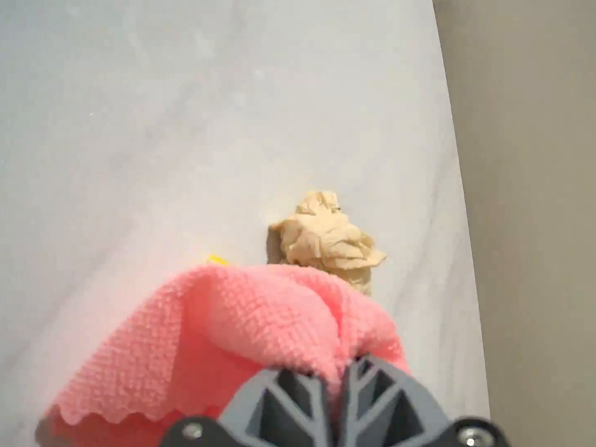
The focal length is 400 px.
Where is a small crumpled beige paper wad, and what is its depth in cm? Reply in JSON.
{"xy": [324, 243], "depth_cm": 19.2}
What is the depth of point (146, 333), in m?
0.116
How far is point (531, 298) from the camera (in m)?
0.862
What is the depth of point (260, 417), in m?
0.083
